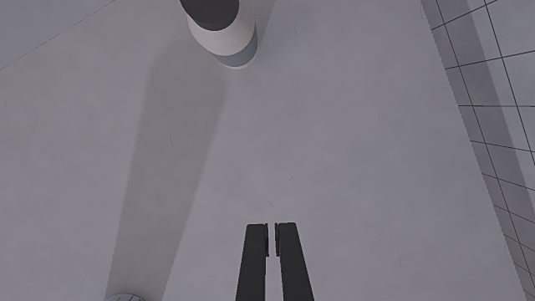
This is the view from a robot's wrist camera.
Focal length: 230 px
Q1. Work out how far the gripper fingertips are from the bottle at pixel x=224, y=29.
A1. ~0.12 m

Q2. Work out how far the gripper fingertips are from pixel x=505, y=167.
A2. ~0.36 m

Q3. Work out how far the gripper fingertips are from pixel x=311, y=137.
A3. ~0.14 m

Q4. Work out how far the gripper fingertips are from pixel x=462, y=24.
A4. ~0.32 m

